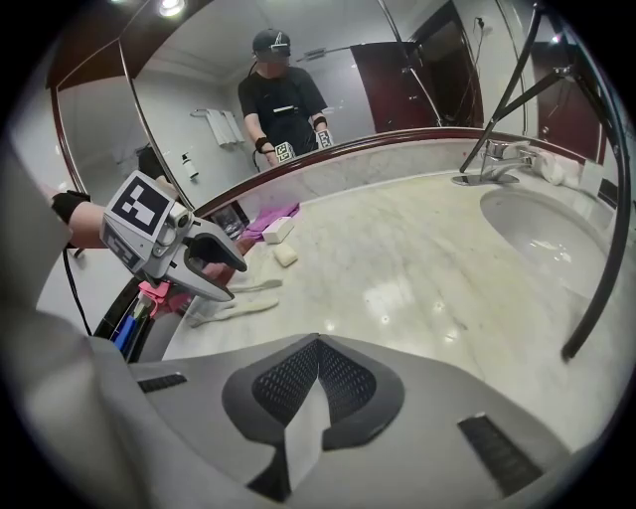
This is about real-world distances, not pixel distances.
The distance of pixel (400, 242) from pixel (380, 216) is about 0.087 m.
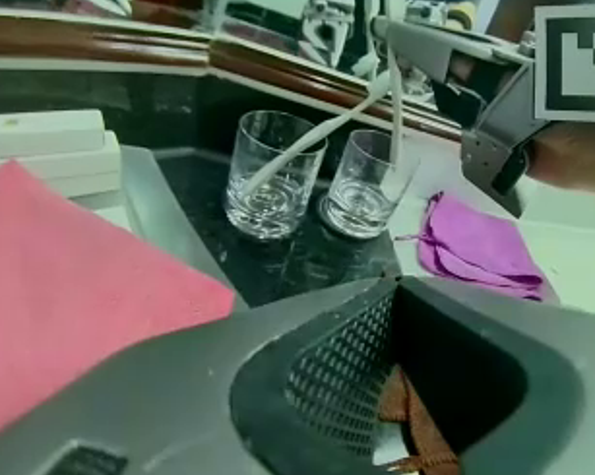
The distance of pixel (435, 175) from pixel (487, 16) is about 1.693 m.
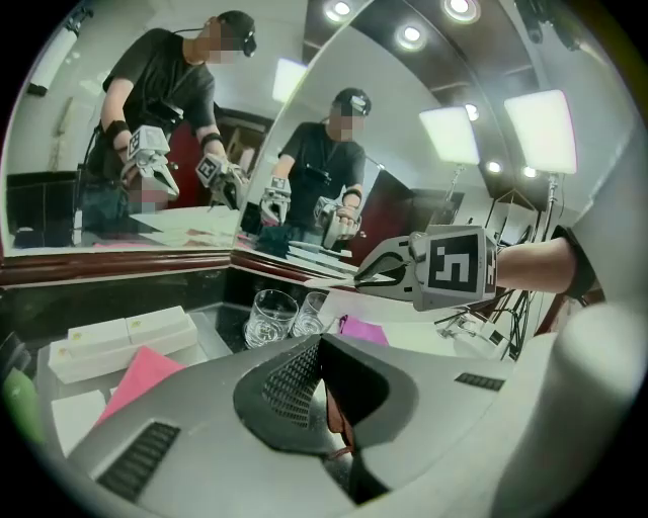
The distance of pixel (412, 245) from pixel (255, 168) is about 0.266 m.
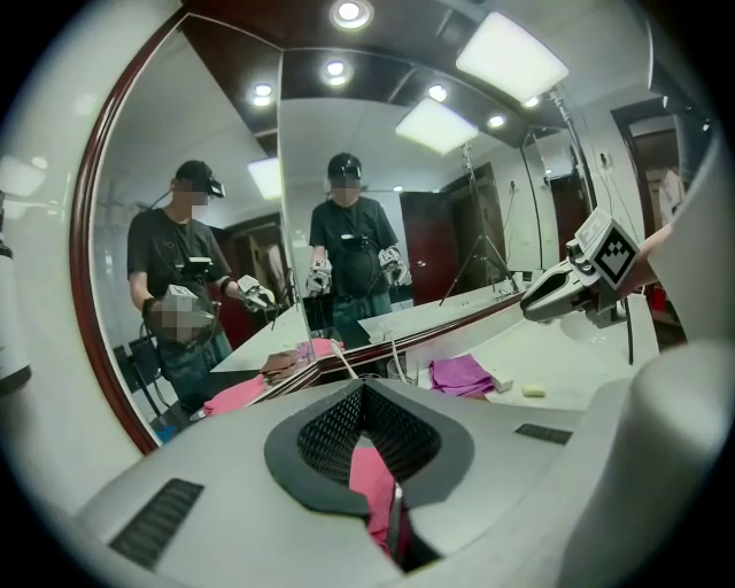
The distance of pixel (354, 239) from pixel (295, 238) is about 0.923 m.
